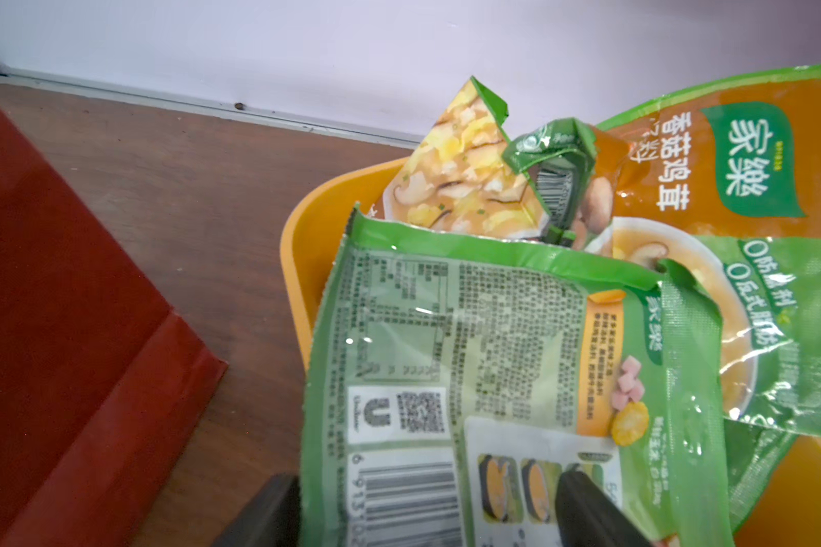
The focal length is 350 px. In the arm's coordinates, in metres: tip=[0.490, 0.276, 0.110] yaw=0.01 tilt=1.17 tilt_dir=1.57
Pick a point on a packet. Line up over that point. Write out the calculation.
Packet: pixel (753, 183)
Where the gripper would land: (406, 531)
Gap right in the image ≈ 0.135 m
Gap up in the image ≈ 0.097 m
Image right, in the arm's axes = (cos(yaw), sin(yaw)) = (cos(0.01), sin(0.01)) = (1.000, 0.010)
Image up, in the arm's axes = (-sin(yaw), cos(yaw)) = (-0.010, 1.000)
Move = gap right × image right + gap up × image up = 0.135 × (1.000, 0.010) + 0.097 × (-0.010, 1.000) = (0.134, 0.098) m
Goal = tip + move = (0.490, 0.276) + (0.134, 0.098) = (0.624, 0.374) m
Length of the move = √(0.134² + 0.098²) = 0.166 m
Already lined up (within 0.02 m)? 0.166 ≥ 0.02, so no
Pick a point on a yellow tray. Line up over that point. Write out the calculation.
Yellow tray: pixel (815, 539)
Where the gripper would land: (406, 531)
Gap right in the image ≈ 0.150 m
Gap up in the image ≈ -0.005 m
Image right, in the arm's axes = (cos(yaw), sin(yaw)) = (cos(0.01), sin(0.01)) = (1.000, 0.010)
Image up, in the arm's axes = (-sin(yaw), cos(yaw)) = (-0.010, 1.000)
Move = gap right × image right + gap up × image up = 0.150 × (1.000, 0.010) + (-0.005) × (-0.010, 1.000) = (0.150, -0.004) m
Goal = tip + move = (0.490, 0.276) + (0.150, -0.004) = (0.640, 0.272) m
Length of the move = √(0.150² + (-0.004)²) = 0.150 m
Already lined up (within 0.02 m)? 0.150 ≥ 0.02, so no
